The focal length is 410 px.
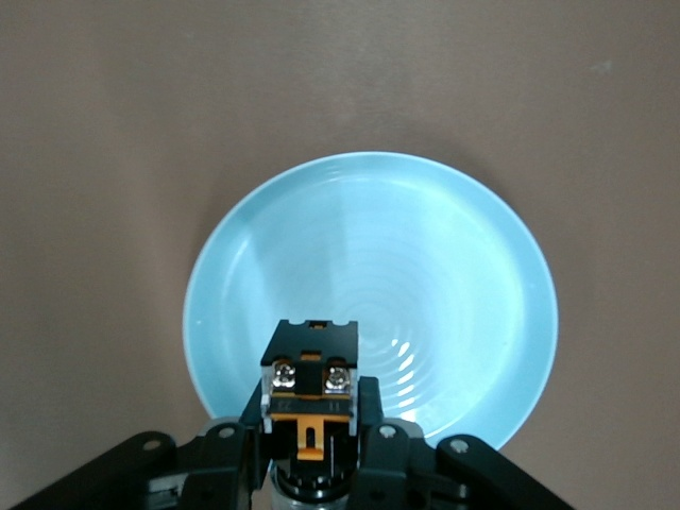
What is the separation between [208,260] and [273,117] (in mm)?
78

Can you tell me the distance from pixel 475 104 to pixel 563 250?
0.294 ft

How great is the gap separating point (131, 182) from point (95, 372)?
4.47 inches

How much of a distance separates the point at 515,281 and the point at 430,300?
44 millimetres

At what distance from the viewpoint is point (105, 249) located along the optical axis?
0.721 feet

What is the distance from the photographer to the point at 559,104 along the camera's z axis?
0.20m

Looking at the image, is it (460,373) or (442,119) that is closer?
(442,119)

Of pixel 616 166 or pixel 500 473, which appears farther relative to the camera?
pixel 616 166

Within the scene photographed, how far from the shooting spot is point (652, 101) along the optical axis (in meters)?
0.20

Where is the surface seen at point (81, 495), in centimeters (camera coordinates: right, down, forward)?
(-5.8, 5.2, 9.0)

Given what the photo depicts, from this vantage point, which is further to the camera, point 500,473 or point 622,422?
point 622,422

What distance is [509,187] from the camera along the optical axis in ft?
0.69

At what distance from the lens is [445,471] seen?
10.7 centimetres

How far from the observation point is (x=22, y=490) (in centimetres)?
25.5

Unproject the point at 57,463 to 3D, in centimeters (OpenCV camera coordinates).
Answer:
(-17.5, 12.5, 25.1)

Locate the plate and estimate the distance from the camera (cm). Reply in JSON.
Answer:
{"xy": [425, 266], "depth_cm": 21.4}

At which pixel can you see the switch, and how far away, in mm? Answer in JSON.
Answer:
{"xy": [311, 367], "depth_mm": 120}

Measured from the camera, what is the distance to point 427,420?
232 millimetres

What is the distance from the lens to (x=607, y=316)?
226mm
